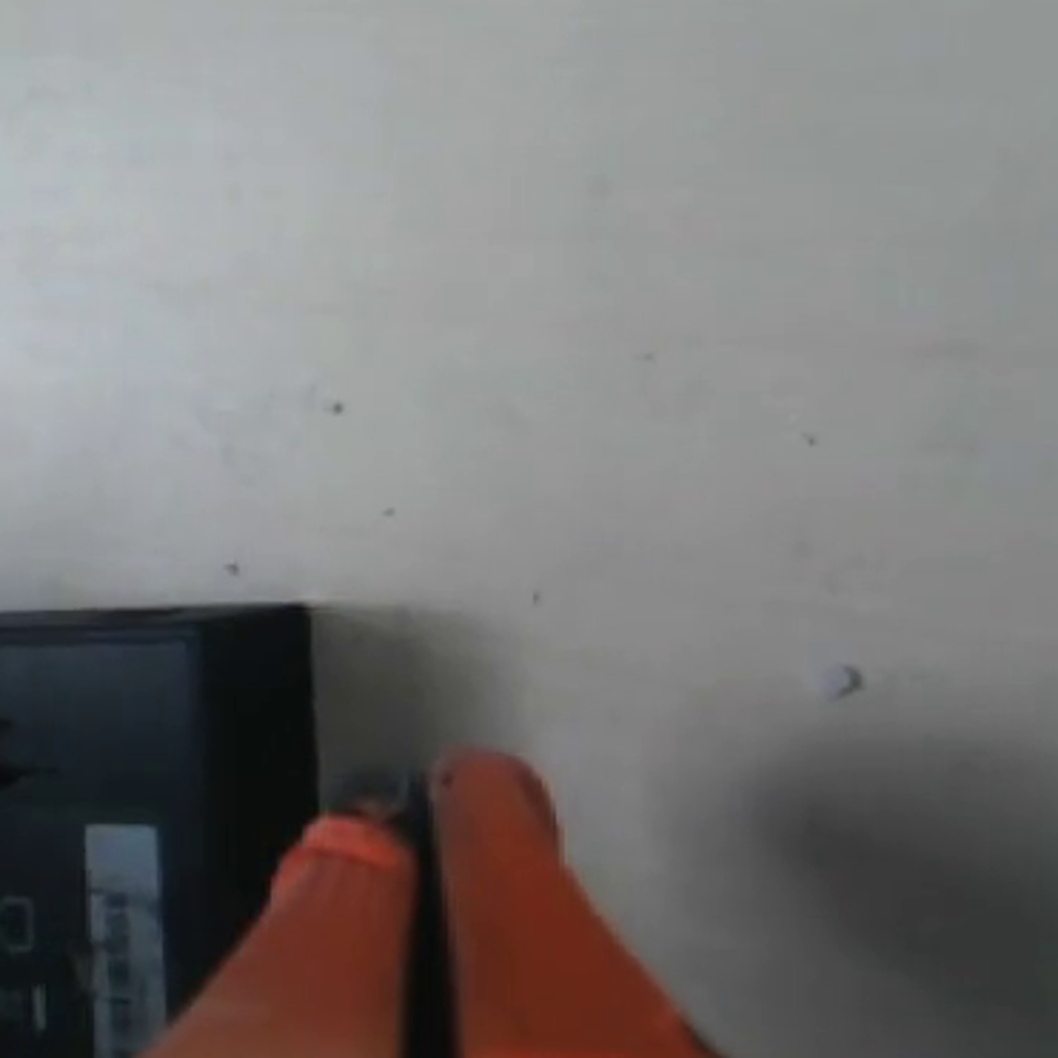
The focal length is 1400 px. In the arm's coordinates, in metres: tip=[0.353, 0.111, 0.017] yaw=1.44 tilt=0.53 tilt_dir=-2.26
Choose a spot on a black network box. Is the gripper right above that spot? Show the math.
Black network box: at (72, 794)
Going straight down, the gripper lands at: (563, 768)
Offset right in the picture ≈ -0.042 m
Offset up in the picture ≈ -0.002 m
Picture right, in the arm's axes = (cos(yaw), sin(yaw)) = (cos(1.44), sin(1.44)) = (0.130, 0.991)
Picture up, in the arm's axes = (-sin(yaw), cos(yaw)) = (-0.991, 0.130)
Move = offset right × picture right + offset up × picture up = -0.042 × (0.130, 0.991) + (-0.002) × (-0.991, 0.130) = (-0.003, -0.042) m
New position = tip + move = (0.353, 0.111) + (-0.003, -0.042) = (0.350, 0.069) m
Length of the move = √((-0.003)² + (-0.042)²) = 0.042 m
Lined up (within 0.02 m)? 0.042 ≥ 0.02, so no
